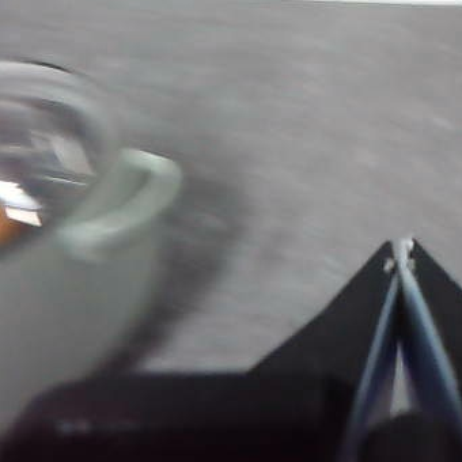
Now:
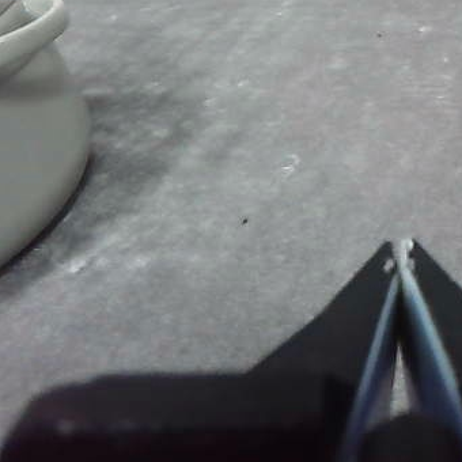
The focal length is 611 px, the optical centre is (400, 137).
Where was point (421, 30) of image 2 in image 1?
[443, 124]
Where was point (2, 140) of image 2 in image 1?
[118, 276]
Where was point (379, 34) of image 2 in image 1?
[405, 125]
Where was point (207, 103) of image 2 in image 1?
[257, 194]
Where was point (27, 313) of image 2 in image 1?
hidden
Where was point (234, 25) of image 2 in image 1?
[272, 99]
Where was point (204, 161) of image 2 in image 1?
[261, 260]
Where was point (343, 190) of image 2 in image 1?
hidden
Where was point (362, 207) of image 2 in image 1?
hidden
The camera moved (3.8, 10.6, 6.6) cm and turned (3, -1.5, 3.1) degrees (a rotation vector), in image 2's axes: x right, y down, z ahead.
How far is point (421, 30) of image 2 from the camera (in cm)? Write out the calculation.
Match in image 1: (443, 124)
Lens distortion: small
Without the rotation = (443, 124) rotated by (-3, 1.5, -3.1) degrees = (459, 153)
Shift in y = 153 - 30 = 123 px
Pixels from centre = 153 - 137 = 16 px
Depth = (focal length * move down - pixels from centre * move ahead) / shift = (611 * 10.6 - 16 * 6.6) / 123 = (6476.6 - 105.6) / 123 = 6371 / 123 = 51.8 cm
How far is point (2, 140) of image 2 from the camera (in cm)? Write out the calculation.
Match in image 1: (118, 276)
Lens distortion: small
Without the rotation = (118, 276) rotated by (-3, 1.5, -3.1) degrees = (142, 323)
Shift in y = 323 - 140 = 183 px
Pixels from centre = 323 - 137 = 186 px
Depth = (focal length * move down - pixels from centre * move ahead) / shift = (611 * 10.6 - 186 * 6.6) / 183 = (6476.6 - 1227.6) / 183 = 5249 / 183 = 28.7 cm
